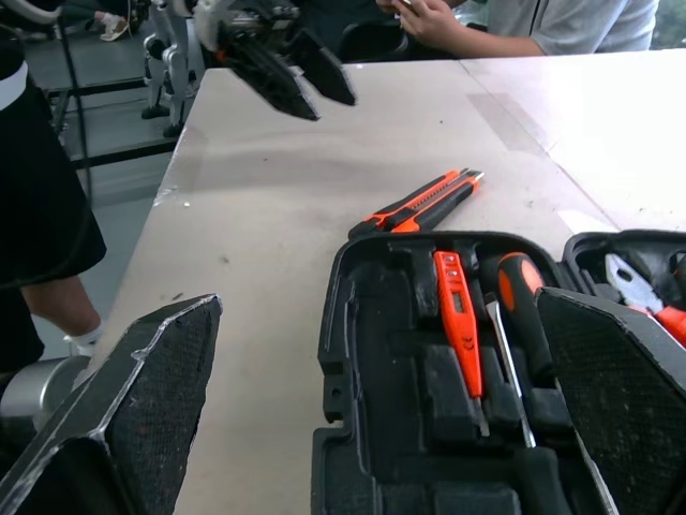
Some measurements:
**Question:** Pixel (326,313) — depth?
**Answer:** 0.226 m

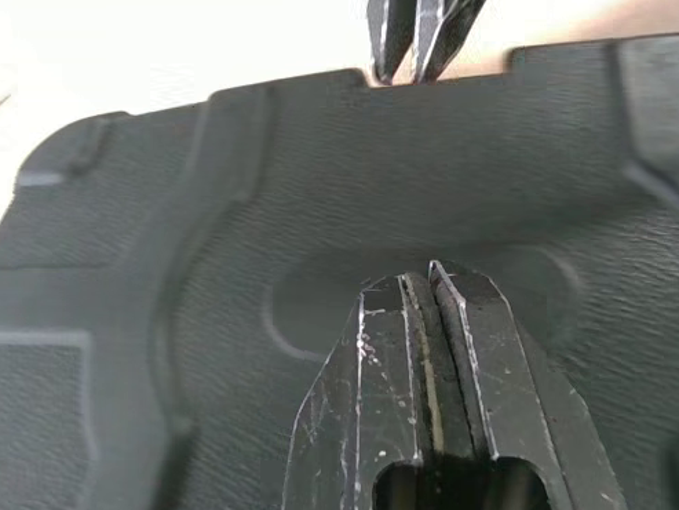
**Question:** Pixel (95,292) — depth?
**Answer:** 0.144 m

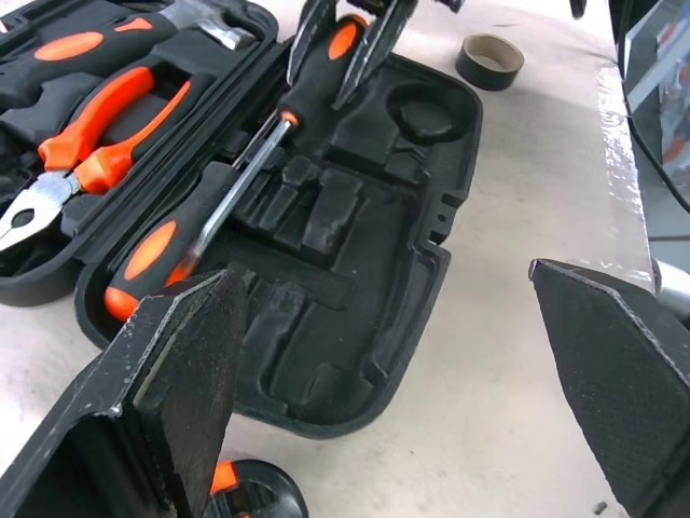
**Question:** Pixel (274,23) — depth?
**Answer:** 0.267 m

